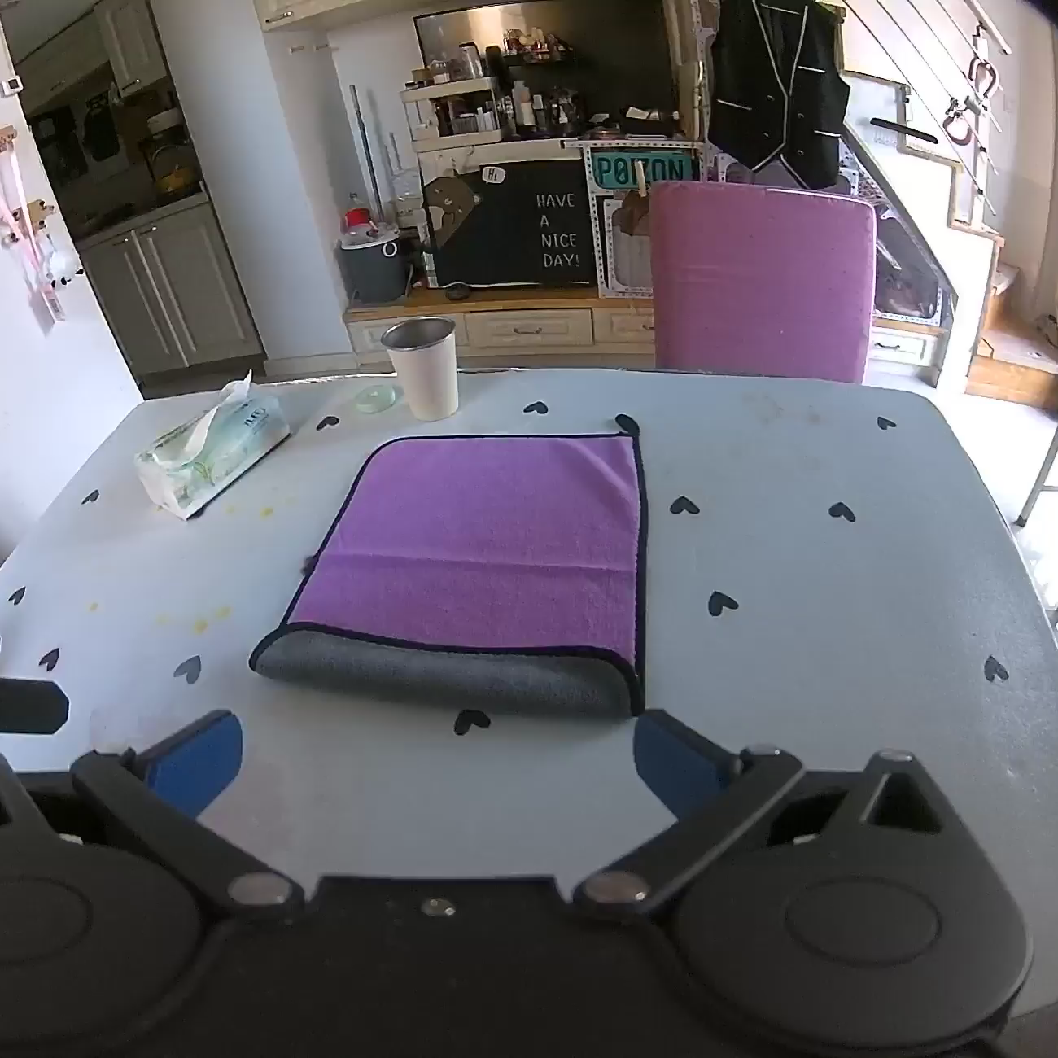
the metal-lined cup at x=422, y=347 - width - 6.7 cm
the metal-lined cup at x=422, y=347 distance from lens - 61.3 cm
